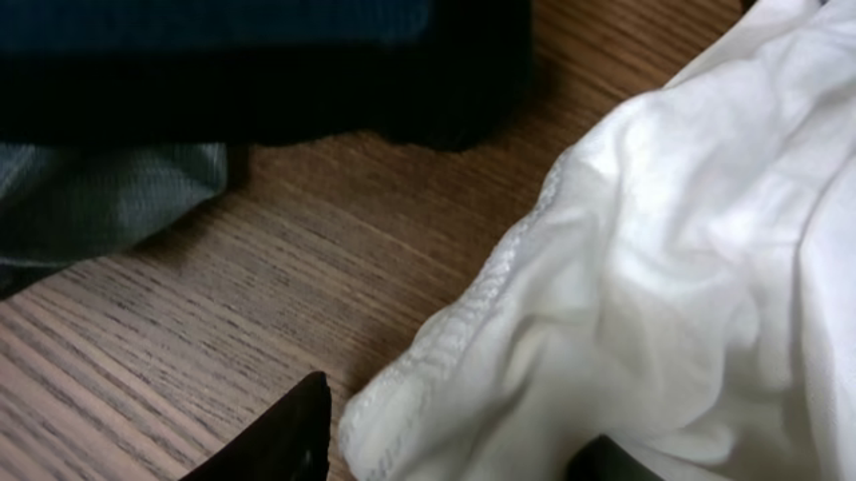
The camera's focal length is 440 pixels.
Operator: If I add a logo on one half, which half makes it overlap the part of the cloth at (90,199), right or left?
Robot: left
Operator: Assuming grippers parked at each side edge of the image and the closer one picks things up, will the left gripper pick up the cloth at (90,199)?
Robot: yes
Operator: For the longest reach from an image edge to the white fabric at (649,326), should the arm enter from the right or left edge?
Robot: left
